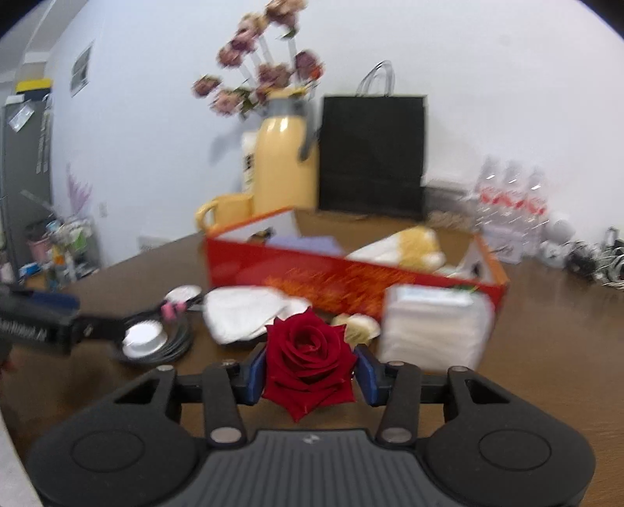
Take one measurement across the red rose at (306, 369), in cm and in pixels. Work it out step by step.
Real size ≈ 4.2 cm
Edge pixels: (288, 317), (320, 407)
Size in the image = sqrt((320 - 288)^2 + (407 - 317)^2) = 96 px
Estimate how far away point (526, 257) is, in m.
0.551
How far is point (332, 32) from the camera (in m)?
0.587
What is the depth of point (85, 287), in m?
0.346
